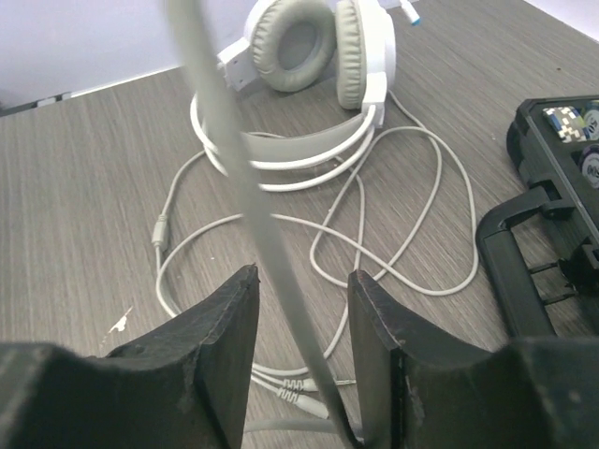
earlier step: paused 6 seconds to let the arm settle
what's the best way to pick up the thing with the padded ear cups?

grip it gently by the headband and make sure the cord doesn't snag.

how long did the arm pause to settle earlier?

6 seconds

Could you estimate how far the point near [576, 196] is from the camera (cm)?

28.7 cm

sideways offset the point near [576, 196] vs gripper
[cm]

19.4 cm right

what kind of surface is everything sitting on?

a brownish wood-grain surface

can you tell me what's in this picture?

white headphones with a long loose cable lie near a black case with a handle, seen past two dark gripper fingers and a blurry grey strip up close.

